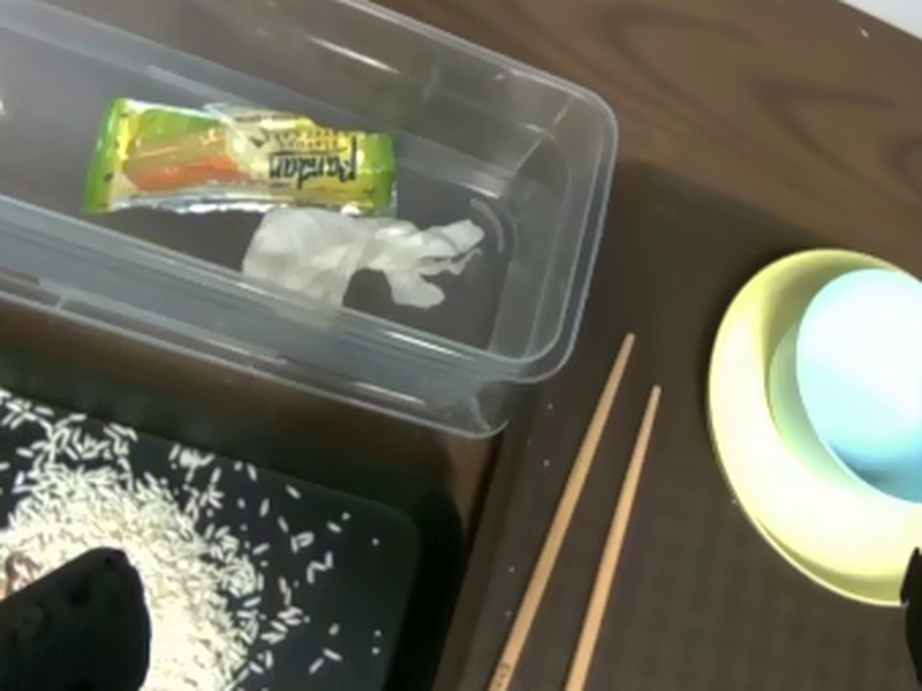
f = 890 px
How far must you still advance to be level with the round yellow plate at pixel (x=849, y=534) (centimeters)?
28 centimeters.

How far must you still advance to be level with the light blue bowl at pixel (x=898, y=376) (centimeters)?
34 centimeters.

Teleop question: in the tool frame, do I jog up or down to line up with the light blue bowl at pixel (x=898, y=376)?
Down.

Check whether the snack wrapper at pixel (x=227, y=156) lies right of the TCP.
No.

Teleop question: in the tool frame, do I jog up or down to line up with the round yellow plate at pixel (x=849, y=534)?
Down.

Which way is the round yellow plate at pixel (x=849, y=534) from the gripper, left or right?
Right.

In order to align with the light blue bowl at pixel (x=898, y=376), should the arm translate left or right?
Right.

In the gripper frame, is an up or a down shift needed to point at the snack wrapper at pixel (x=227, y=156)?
Down.

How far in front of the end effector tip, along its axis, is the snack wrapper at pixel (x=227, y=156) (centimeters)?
32 centimeters.

